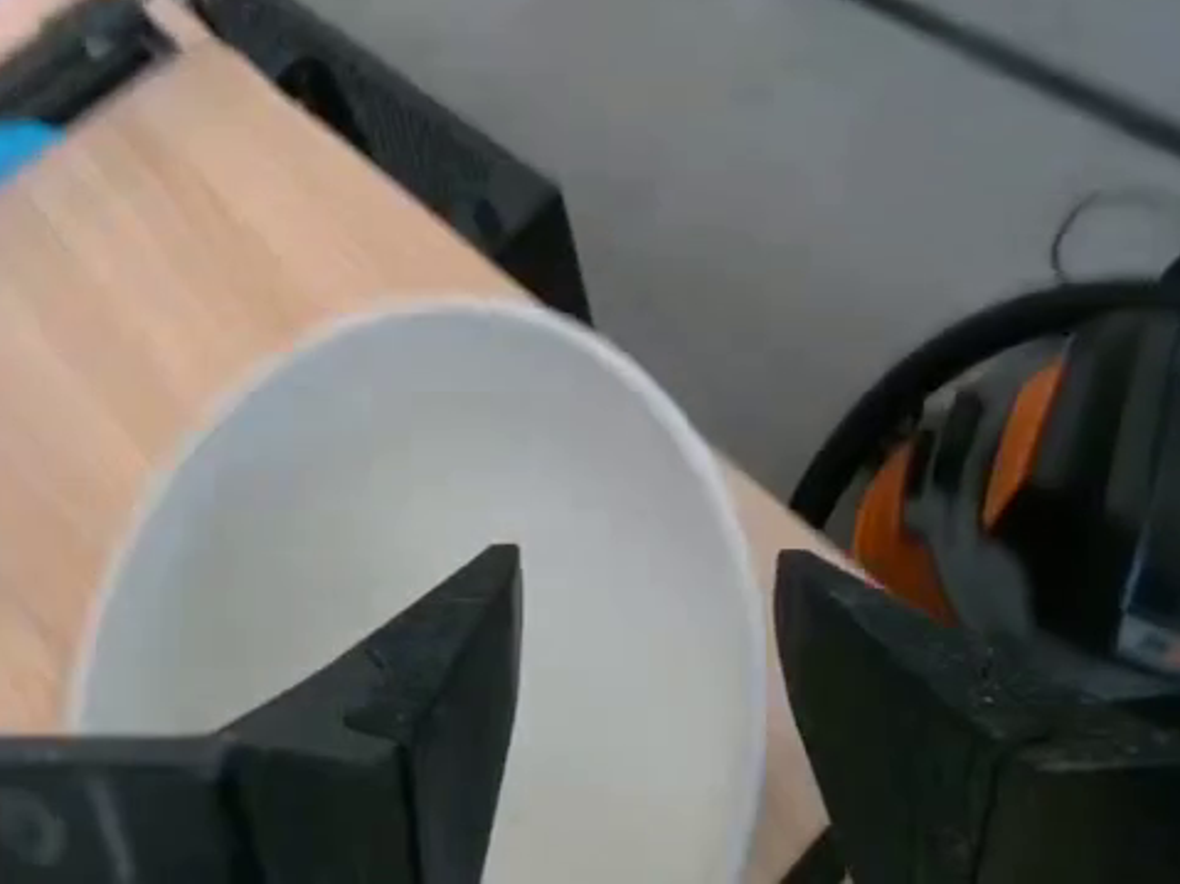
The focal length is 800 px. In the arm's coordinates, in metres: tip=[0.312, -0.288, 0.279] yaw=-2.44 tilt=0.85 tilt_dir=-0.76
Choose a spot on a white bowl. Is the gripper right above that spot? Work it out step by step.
White bowl: at (456, 427)
Going straight down, the gripper lands at: (672, 730)
Gap right in the image ≈ -0.052 m
Gap up in the image ≈ 0.067 m
Image right, in the arm's axes = (cos(yaw), sin(yaw)) = (cos(-2.44), sin(-2.44)) = (-0.764, -0.645)
Image up, in the arm's axes = (-sin(yaw), cos(yaw)) = (0.645, -0.764)
Move = gap right · image right + gap up · image up = -0.052 · (-0.764, -0.645) + 0.067 · (0.645, -0.764) = (0.083, -0.018) m
Target = tip + move = (0.312, -0.288) + (0.083, -0.018) = (0.395, -0.306) m
Length of the move = √(0.083² + (-0.018)²) = 0.085 m
Lined up (within 0.02 m)? 0.085 ≥ 0.02, so no
